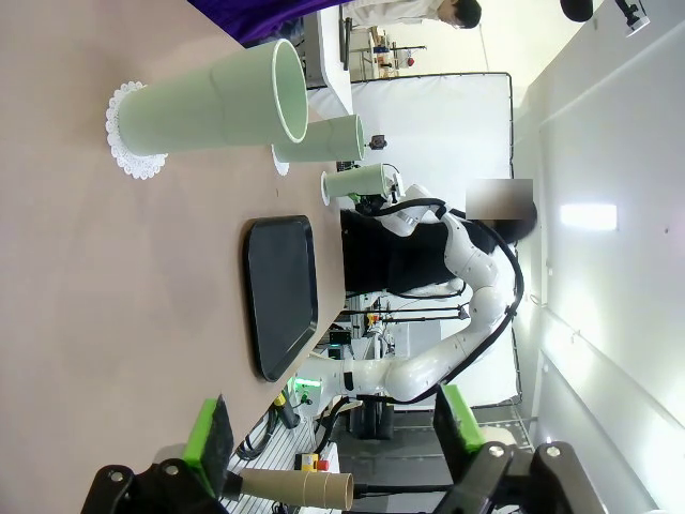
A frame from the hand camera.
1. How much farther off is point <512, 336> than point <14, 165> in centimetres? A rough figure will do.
369
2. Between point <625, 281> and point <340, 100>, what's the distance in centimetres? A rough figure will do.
229
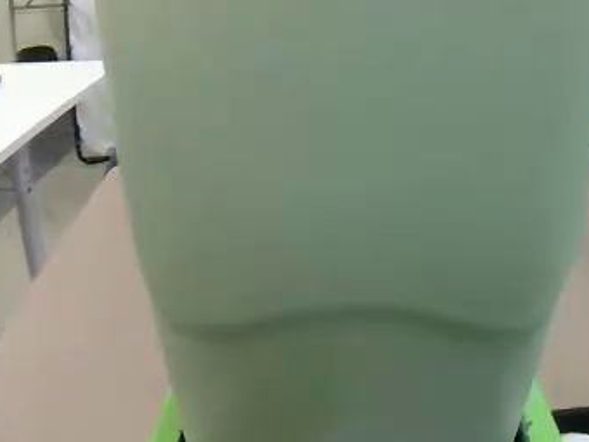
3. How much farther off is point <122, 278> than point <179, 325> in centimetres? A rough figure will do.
40
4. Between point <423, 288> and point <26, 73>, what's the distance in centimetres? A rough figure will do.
123
